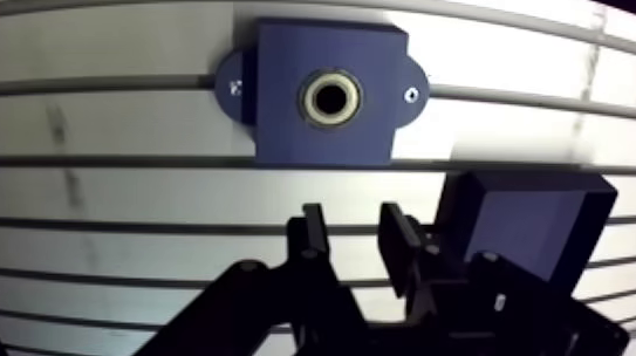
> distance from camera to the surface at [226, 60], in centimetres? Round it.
about 22 cm
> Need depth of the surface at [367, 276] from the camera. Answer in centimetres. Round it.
about 32 cm
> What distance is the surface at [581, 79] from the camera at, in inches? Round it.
about 10 in
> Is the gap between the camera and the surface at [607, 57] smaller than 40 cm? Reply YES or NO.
YES
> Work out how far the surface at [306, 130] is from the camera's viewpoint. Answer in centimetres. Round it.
about 23 cm
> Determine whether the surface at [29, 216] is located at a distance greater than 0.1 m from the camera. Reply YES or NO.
YES
